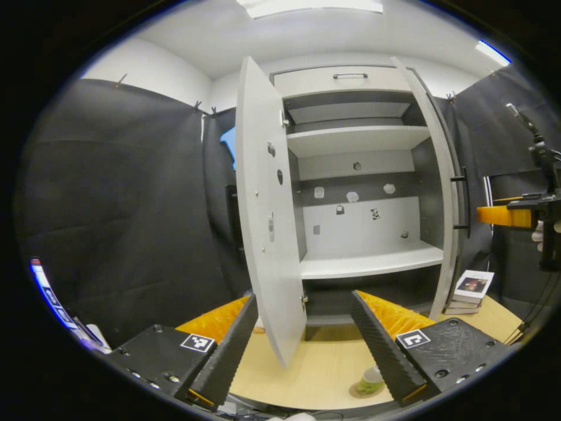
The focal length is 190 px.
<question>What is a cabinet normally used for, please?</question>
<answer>Storing things.</answer>
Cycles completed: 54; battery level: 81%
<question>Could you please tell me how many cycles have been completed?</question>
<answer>54 cycles.</answer>
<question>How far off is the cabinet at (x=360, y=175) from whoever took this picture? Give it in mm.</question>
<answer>~667mm</answer>
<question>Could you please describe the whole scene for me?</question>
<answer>A pale cabinet with open doors and mostly empty shelves stands in a room lined with dark curtains or panels. Two dark gripper fingers with orange parts reach in from the bottom, above a light wooden surface. Part of another dark and orange device is visible on the right, near a small stack of what look like books or boxes.</answer>
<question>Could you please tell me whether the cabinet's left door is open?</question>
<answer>Yes, the cabinet's left door is standing open.</answer>
